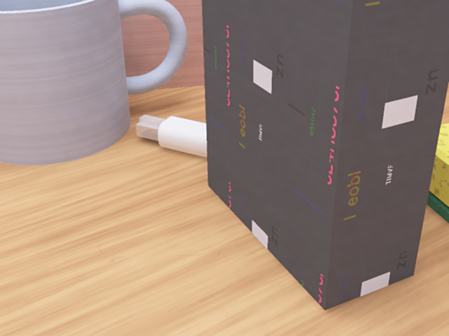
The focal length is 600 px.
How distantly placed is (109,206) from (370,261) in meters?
0.12

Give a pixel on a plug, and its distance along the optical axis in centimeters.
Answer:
(175, 134), 29.8 centimeters

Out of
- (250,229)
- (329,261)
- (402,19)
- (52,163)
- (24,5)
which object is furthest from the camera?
(24,5)

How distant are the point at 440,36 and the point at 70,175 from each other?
182mm

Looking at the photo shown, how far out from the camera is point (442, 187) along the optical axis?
0.24 m

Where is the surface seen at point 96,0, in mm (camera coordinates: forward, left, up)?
(276, 59, 77)

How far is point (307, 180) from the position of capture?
7.57 inches

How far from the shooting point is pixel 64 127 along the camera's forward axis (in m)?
0.29

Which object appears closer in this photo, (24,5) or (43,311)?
(43,311)

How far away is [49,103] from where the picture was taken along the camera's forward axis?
0.28 m

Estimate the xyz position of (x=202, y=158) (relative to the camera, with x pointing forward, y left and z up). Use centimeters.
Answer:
(29.8, 1.1, 0.5)

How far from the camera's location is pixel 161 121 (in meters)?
0.31

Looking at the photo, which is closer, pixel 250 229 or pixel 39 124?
pixel 250 229

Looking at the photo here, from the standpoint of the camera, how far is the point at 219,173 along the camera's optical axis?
258 mm

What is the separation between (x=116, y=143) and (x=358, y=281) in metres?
0.16

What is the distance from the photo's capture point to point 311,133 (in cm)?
18.4

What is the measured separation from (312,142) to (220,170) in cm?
7.8

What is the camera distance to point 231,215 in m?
0.26
